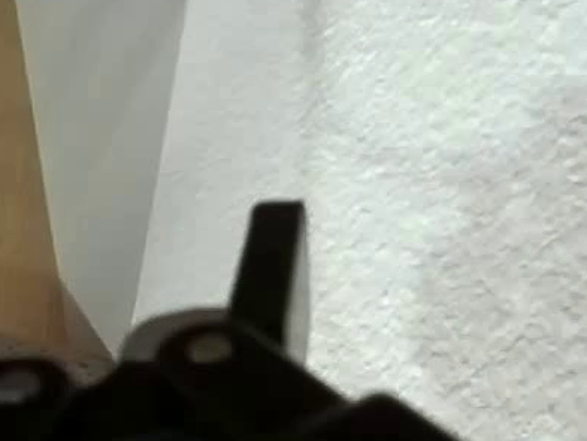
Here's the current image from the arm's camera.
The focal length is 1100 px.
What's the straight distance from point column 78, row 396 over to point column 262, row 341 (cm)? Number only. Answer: 1.9
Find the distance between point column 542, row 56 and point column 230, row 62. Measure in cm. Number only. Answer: 23.6
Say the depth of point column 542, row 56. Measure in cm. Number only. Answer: 30.8
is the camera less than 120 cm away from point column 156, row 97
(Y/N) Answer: Y
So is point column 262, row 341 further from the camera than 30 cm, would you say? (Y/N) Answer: N
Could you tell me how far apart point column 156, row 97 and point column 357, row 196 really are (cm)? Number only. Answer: 24.9
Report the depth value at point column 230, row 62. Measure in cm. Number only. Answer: 51.9
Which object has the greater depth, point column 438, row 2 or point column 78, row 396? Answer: point column 438, row 2
